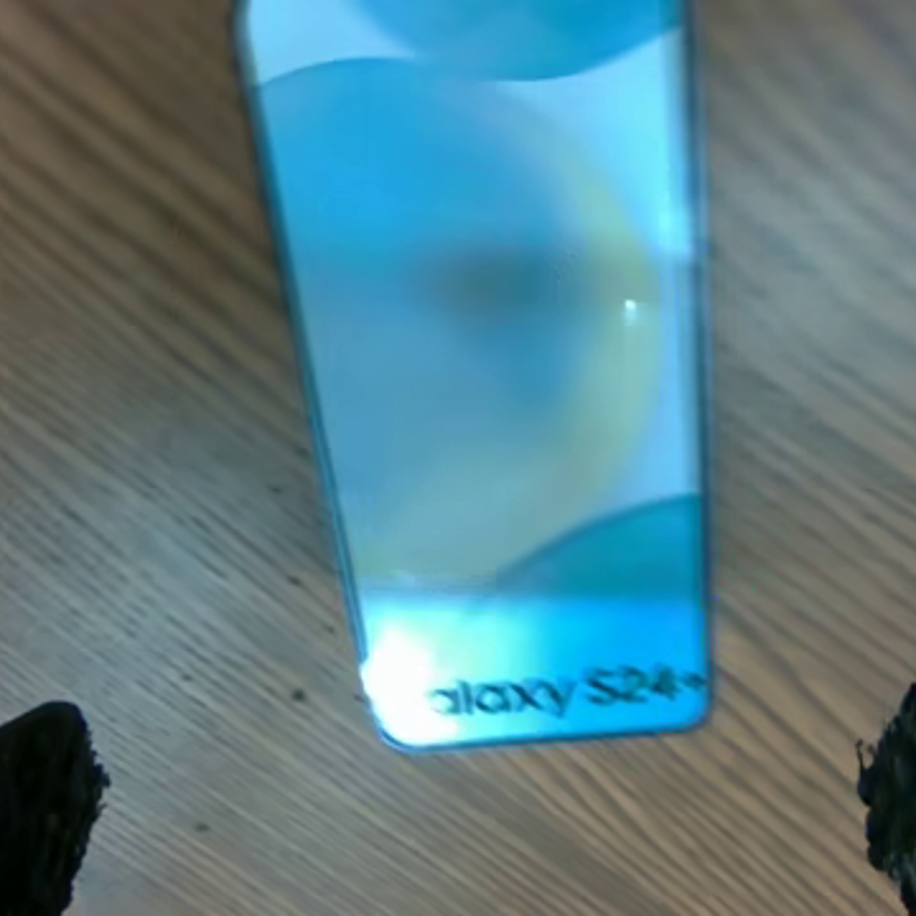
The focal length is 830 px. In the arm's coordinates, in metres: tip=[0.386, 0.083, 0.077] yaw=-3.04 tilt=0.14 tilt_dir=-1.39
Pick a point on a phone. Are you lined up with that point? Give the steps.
Phone: pixel (477, 123)
Spot straight below the gripper: (499, 513)
Offset right in the picture ≈ -0.005 m
Offset up in the picture ≈ 0.072 m
Picture right, in the arm's axes = (cos(yaw), sin(yaw)) = (cos(-3.04), sin(-3.04)) = (-0.995, -0.101)
Picture up, in the arm's axes = (-sin(yaw), cos(yaw)) = (0.101, -0.995)
Move = offset right × picture right + offset up × picture up = -0.005 × (-0.995, -0.101) + 0.072 × (0.101, -0.995) = (0.012, -0.071) m
New position = tip + move = (0.386, 0.083) + (0.012, -0.071) = (0.398, 0.012) m
Length of the move = √(0.012² + (-0.071)²) = 0.072 m
Lined up (within 0.02 m)? 0.072 ≥ 0.02, so no
